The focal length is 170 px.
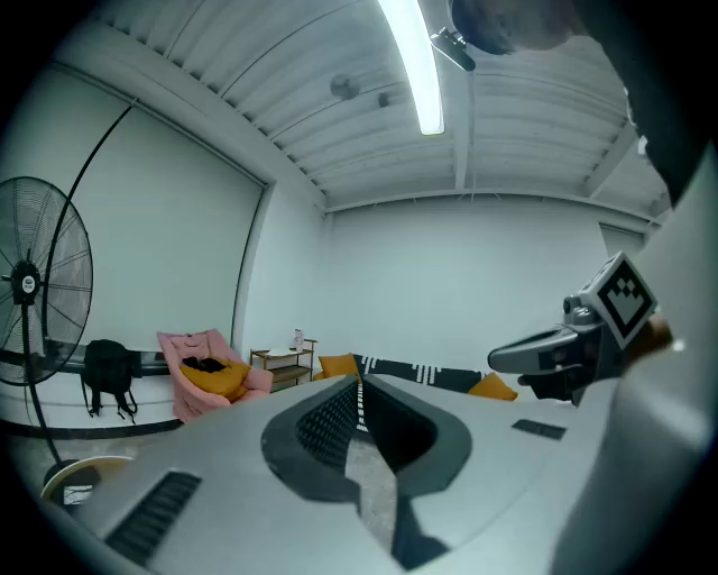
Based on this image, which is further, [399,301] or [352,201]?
[352,201]

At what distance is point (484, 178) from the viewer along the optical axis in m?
1.74

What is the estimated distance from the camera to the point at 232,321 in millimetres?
1612

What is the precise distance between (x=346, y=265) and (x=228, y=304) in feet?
5.39

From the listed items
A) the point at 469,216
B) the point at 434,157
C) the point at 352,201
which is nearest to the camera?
the point at 434,157

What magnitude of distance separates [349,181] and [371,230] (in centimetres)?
83.3

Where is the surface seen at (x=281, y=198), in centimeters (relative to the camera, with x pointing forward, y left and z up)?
(193.1, 102.7, 117.1)

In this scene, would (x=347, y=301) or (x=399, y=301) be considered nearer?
(x=399, y=301)

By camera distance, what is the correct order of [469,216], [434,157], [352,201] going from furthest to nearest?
[352,201] > [469,216] > [434,157]

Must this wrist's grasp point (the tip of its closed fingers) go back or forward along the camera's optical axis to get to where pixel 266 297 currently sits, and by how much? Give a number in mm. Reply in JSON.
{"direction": "forward", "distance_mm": 1689}

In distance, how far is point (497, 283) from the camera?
66.22 inches

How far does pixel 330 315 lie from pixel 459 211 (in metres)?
2.35

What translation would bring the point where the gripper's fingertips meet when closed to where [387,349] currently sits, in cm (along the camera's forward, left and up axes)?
(195.0, -34.2, -73.2)

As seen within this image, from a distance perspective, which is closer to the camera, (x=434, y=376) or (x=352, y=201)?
(x=434, y=376)

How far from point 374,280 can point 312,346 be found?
1198mm

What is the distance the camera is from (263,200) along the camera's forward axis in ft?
6.12

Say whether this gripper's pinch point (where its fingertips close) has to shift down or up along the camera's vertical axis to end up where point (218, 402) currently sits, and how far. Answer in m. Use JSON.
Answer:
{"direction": "down", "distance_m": 0.594}

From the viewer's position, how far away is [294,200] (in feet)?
7.03

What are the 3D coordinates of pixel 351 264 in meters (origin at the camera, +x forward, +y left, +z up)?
(2.492, 0.125, 0.352)

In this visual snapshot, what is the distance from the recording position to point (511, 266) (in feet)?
5.38

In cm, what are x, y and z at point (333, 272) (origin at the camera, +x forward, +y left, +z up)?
(259.5, 40.9, 24.5)

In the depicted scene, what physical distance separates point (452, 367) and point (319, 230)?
2750mm

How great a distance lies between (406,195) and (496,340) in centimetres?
218.3

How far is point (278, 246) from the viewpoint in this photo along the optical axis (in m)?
1.96

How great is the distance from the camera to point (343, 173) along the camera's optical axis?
2.14 m

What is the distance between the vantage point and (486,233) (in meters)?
1.82

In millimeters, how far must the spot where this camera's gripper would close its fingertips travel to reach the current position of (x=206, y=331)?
1874
